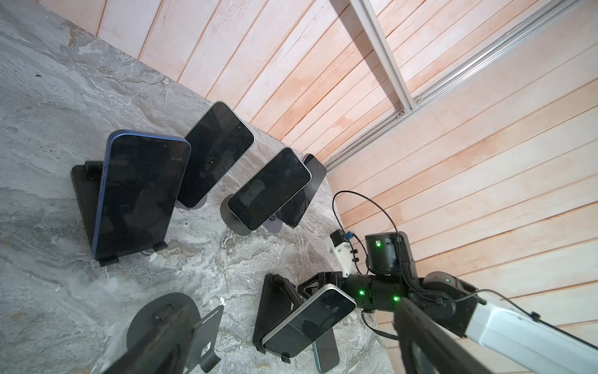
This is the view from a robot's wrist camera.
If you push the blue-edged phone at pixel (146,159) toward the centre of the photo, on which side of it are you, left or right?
Left
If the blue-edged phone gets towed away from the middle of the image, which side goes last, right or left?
Right
